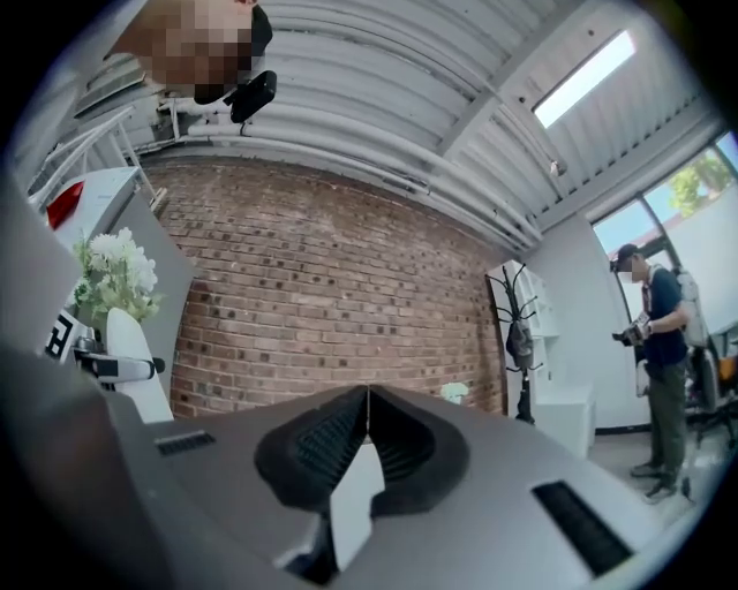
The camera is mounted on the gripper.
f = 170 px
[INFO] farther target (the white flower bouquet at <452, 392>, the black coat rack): The black coat rack
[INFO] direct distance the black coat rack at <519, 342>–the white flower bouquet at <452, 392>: 55.5 centimeters
